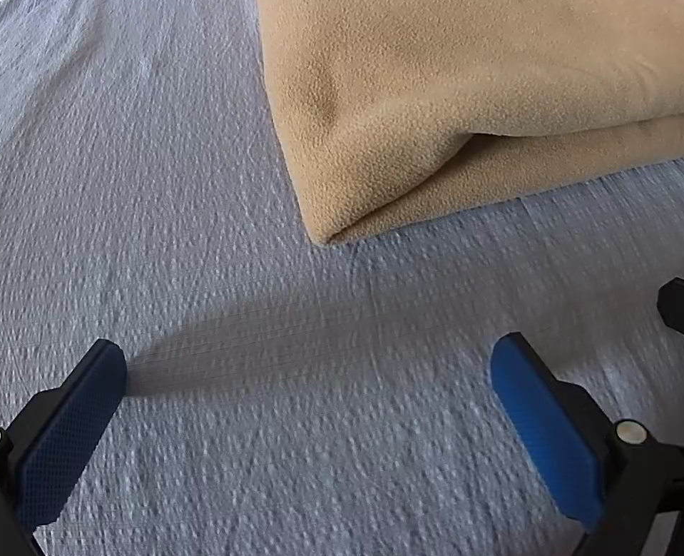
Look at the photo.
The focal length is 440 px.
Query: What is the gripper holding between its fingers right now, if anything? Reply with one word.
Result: Nothing
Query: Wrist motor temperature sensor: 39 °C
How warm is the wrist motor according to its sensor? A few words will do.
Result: 39 °C
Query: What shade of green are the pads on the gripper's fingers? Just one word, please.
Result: Blue
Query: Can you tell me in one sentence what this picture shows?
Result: An open gripper with two padded fingers hovers over a wrinkled grey-blue cloth surface, with a folded tan piece of fabric lying ahead of it.
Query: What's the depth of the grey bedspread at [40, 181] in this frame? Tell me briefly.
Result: Roughly 14.8cm from the viewpoint.
